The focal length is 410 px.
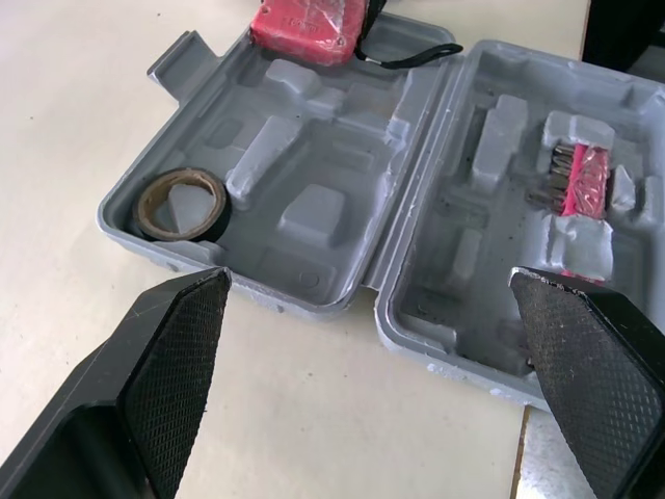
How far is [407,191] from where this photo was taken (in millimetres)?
187

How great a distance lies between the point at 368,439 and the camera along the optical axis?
0.497 feet

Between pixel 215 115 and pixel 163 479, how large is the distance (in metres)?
0.20

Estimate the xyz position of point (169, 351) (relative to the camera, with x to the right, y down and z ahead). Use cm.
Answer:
(-2.6, 1.7, 6.8)

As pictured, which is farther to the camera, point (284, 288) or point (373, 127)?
point (373, 127)

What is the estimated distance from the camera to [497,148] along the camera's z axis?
204mm

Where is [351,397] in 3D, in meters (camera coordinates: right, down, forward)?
(0.008, 0.058, 0.159)

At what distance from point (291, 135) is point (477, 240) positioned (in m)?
0.10

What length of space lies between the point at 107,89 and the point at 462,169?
20.9 cm

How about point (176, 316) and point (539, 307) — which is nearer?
point (176, 316)

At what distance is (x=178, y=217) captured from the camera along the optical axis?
0.19 metres

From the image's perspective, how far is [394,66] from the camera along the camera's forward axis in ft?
0.80

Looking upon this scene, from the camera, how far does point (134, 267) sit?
0.18 metres

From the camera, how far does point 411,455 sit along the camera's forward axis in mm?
149

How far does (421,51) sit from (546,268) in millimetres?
155

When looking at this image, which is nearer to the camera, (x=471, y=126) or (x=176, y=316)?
(x=176, y=316)

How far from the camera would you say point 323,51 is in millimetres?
231
